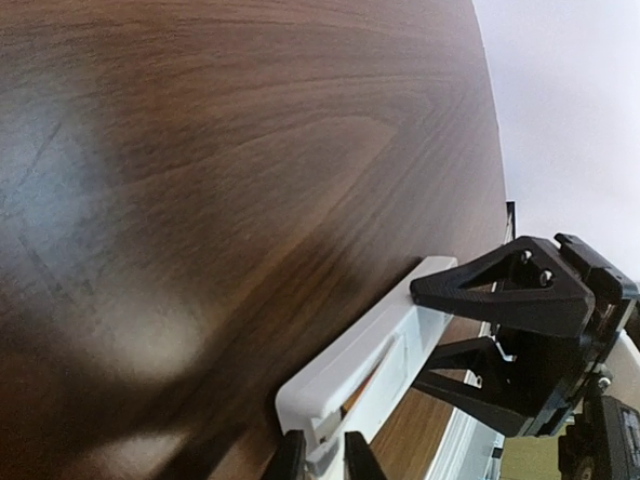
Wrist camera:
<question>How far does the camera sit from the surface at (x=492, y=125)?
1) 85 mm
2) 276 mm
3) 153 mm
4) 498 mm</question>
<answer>4</answer>
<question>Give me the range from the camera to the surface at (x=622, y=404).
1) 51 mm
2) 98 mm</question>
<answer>2</answer>
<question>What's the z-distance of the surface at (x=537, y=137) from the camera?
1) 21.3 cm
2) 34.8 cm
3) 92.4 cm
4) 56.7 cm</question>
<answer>4</answer>
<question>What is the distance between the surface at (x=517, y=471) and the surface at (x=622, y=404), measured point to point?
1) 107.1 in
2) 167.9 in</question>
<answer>1</answer>
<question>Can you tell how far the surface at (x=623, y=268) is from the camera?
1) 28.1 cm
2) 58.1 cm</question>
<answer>2</answer>
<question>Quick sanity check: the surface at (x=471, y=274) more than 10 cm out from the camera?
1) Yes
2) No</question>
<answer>1</answer>
